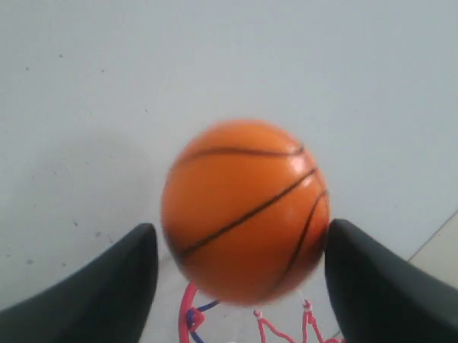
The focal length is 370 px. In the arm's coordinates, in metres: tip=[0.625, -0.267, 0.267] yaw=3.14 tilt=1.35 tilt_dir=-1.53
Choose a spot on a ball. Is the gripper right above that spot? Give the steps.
Ball: at (245, 209)
Going straight down, the gripper lands at: (246, 264)
Gap right in the picture ≈ 0.003 m
Gap up in the picture ≈ 0.005 m
Picture right, in the arm's axes = (cos(yaw), sin(yaw)) = (cos(3.14), sin(3.14)) = (-1.000, 0.002)
Picture up, in the arm's axes = (-sin(yaw), cos(yaw)) = (-0.002, -1.000)
Move = gap right × picture right + gap up × picture up = 0.003 × (-1.000, 0.002) + 0.005 × (-0.002, -1.000) = (-0.003, -0.005) m
Goal = tip + move = (0.625, -0.267) + (-0.003, -0.005) = (0.622, -0.272) m
Distance to move = √((-0.003)² + (-0.005)²) = 0.006 m
Lined up (within 0.02 m)? 0.006 < 0.02, so yes
